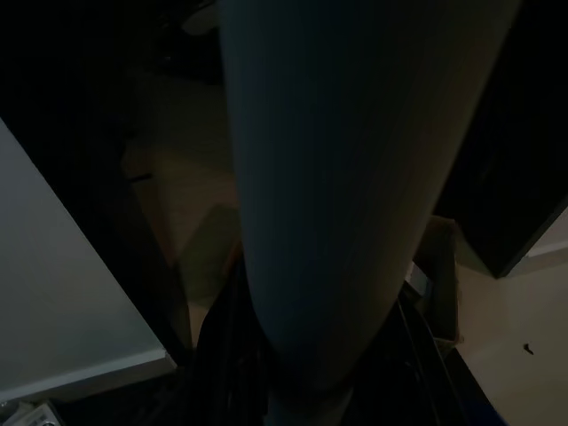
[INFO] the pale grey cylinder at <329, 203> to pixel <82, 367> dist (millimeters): 733
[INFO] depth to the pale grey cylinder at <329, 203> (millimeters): 52
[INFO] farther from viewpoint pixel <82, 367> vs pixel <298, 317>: pixel <82, 367>
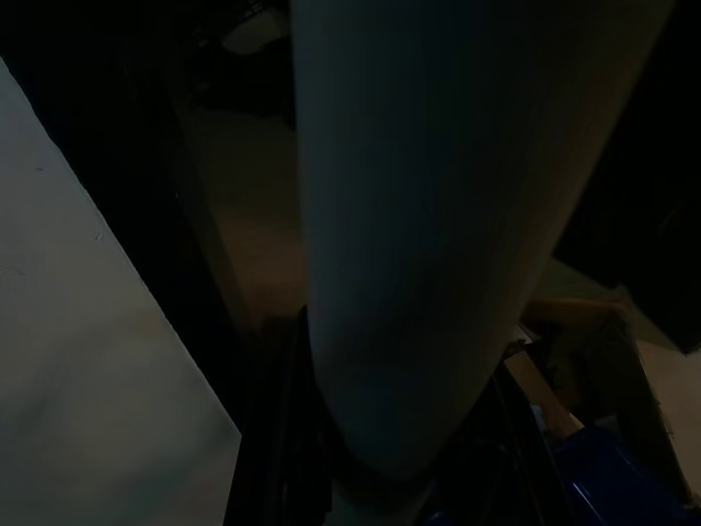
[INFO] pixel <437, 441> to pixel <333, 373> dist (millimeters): 22
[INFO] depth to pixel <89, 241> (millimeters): 205
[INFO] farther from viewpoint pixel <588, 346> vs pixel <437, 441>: pixel <588, 346>
